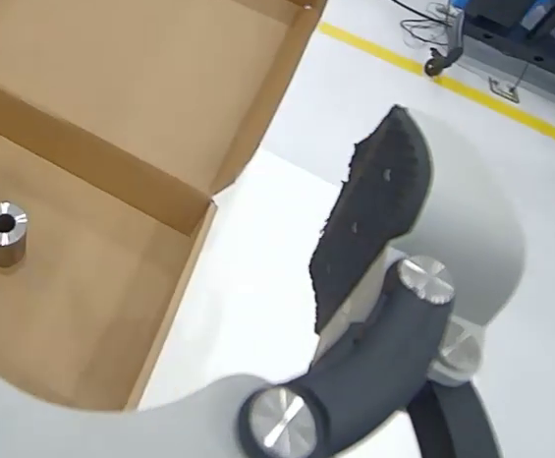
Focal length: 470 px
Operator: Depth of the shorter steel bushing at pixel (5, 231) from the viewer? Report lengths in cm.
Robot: 36.7 cm
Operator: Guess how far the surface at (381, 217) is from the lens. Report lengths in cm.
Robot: 10.1 cm
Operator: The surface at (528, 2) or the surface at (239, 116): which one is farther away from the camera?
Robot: the surface at (528, 2)
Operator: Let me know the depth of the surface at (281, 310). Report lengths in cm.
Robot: 48.9 cm
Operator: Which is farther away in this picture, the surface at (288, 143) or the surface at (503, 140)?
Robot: the surface at (503, 140)
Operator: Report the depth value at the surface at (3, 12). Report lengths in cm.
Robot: 37.4 cm
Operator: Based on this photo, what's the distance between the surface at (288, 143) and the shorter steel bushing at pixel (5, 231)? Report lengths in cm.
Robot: 111.0 cm
